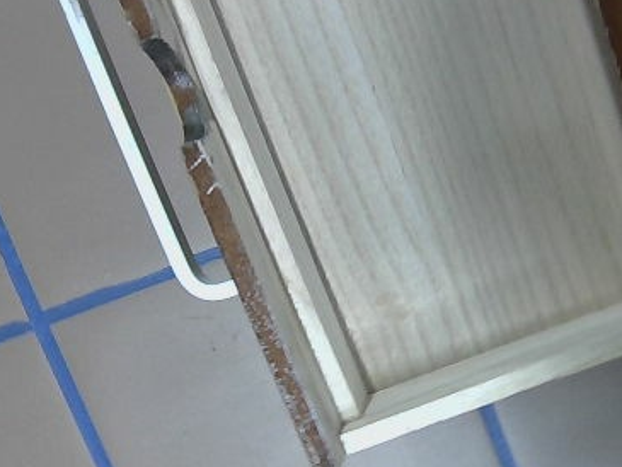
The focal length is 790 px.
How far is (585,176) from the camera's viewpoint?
0.375m

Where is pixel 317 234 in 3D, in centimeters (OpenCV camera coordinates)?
(0.4, 0.1, 39.9)

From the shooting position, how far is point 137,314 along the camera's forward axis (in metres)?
0.508

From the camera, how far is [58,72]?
505 mm

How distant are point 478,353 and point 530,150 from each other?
108 mm

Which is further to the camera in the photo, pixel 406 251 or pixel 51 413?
pixel 51 413

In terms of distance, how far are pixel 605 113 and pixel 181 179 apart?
25.6 cm

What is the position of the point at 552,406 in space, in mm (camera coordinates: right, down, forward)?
(154, 110, 483)

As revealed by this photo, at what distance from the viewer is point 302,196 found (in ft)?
1.301

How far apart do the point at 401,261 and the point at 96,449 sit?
9.87 inches

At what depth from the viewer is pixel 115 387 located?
513mm

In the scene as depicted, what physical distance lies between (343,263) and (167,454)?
0.659 feet

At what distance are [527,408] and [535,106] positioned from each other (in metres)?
0.207

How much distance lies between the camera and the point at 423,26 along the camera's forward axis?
0.379m

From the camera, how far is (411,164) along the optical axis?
0.386 metres

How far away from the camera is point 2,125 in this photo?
510mm

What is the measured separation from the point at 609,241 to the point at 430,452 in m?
0.192

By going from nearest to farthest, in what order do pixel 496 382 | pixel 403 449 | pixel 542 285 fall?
pixel 496 382 → pixel 542 285 → pixel 403 449

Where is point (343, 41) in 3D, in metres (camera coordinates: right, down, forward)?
(0.016, -0.091, 0.384)

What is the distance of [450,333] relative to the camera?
0.401 m

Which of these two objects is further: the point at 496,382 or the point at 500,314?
the point at 500,314

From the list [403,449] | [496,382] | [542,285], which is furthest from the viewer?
[403,449]
